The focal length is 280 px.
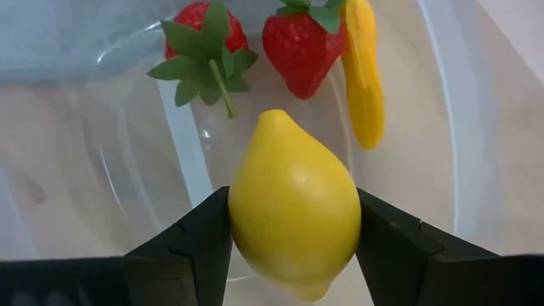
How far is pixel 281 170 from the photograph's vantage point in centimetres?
8.4

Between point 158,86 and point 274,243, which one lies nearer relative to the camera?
point 274,243

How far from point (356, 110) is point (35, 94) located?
0.158 m

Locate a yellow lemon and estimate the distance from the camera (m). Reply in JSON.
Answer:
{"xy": [292, 216], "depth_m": 0.080}

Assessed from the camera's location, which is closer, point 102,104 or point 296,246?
point 296,246

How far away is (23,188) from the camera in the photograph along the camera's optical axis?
0.457 ft

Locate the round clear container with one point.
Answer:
(450, 127)

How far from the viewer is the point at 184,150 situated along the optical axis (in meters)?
0.136

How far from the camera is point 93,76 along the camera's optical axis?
13.3cm

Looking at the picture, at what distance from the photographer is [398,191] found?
148mm

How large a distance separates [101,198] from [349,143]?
13.0 cm

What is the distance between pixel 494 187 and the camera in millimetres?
149

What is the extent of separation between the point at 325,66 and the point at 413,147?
0.070 meters

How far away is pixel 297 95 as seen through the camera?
0.400 ft

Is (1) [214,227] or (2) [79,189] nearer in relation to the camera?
(1) [214,227]

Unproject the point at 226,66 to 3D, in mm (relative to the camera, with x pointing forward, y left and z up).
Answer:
(106, 17, 33)

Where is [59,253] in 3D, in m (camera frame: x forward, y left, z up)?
(0.144, 0.111, -0.053)

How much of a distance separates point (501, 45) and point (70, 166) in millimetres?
224

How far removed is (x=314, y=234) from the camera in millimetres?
79
